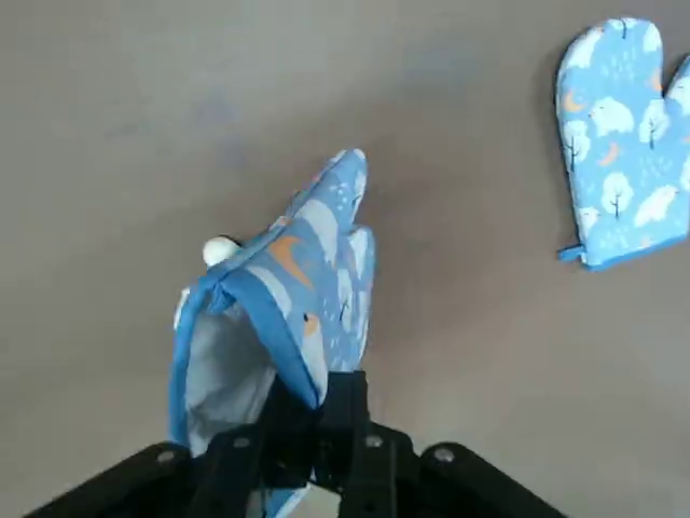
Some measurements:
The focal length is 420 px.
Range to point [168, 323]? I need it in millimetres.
Around 474 millimetres.
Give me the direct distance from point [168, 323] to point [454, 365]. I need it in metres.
Around 0.359 metres.
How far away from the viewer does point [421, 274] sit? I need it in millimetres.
Around 489 millimetres.
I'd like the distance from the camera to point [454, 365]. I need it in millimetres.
Around 549 millimetres.
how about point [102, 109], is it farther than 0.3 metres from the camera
Yes.
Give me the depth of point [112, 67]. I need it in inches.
Around 14.5 inches.
